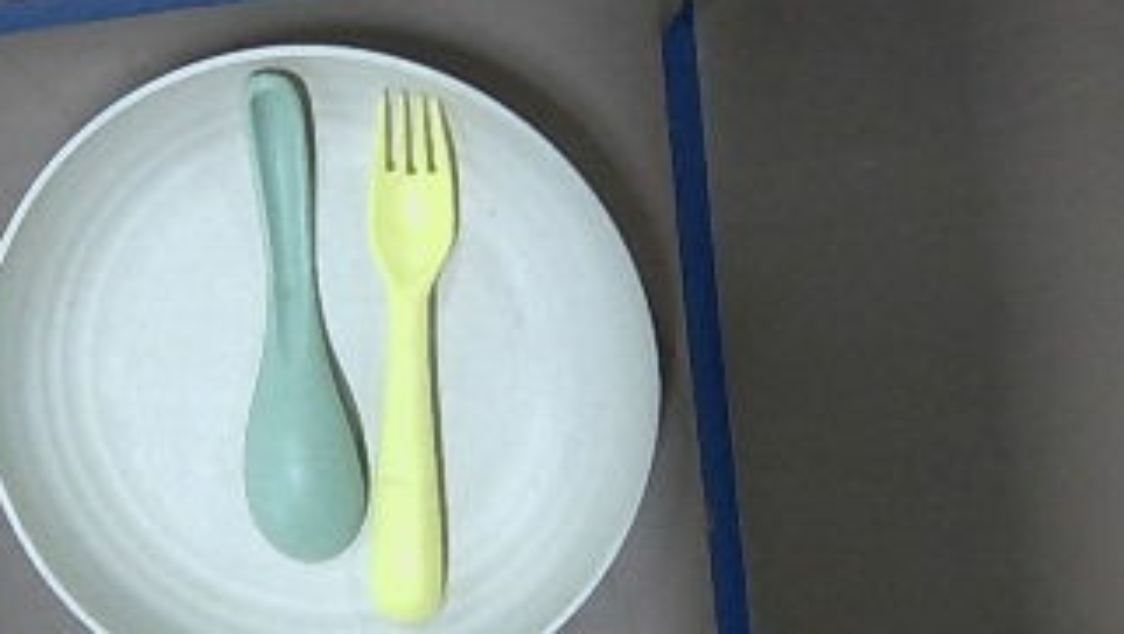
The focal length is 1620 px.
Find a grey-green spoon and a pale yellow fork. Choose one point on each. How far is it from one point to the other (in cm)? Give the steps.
Grey-green spoon: at (295, 397), depth ≈ 50.1 cm
Pale yellow fork: at (404, 397), depth ≈ 49.9 cm
Gap across the image ≈ 3.4 cm
Depth gap = 50.1 - 49.9 = 0.2 cm
Distance = sqrt(gap across the image^2 + depth gap^2) = sqrt(3.4^2 + 0.2^2) = 3.4 cm
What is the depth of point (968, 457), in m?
0.504
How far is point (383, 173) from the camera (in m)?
0.485
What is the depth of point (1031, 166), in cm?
48.3
